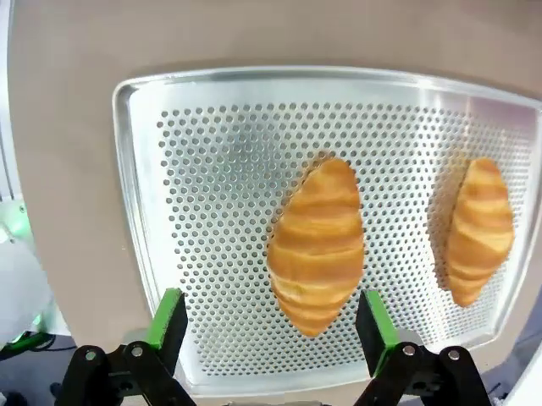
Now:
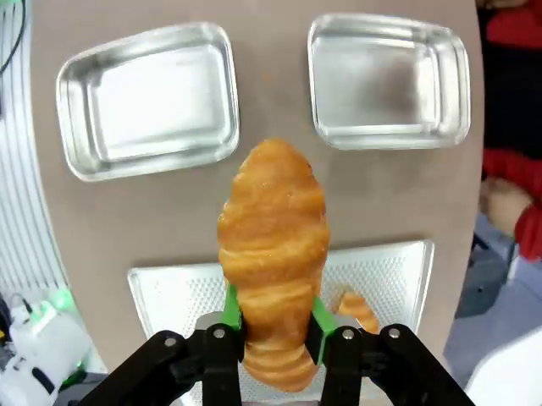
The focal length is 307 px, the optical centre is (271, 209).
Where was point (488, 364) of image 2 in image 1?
out of view
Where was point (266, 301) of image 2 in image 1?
moved
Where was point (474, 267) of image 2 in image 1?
hidden
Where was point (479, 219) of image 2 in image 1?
hidden
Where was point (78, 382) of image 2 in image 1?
[37, 350]
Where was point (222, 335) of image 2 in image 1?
on the gripper
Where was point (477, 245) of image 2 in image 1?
hidden
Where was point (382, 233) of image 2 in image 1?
[507, 77]
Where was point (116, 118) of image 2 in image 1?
out of view
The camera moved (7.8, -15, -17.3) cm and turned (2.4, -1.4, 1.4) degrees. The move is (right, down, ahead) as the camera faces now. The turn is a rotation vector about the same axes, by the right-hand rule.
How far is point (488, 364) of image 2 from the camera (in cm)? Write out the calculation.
Same point in image 1: out of view, so can't triangulate
Depth ≈ 50.2 cm
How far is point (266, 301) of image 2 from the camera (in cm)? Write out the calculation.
Same point in image 1: it moved, so can't triangulate
Depth ≈ 11.5 cm
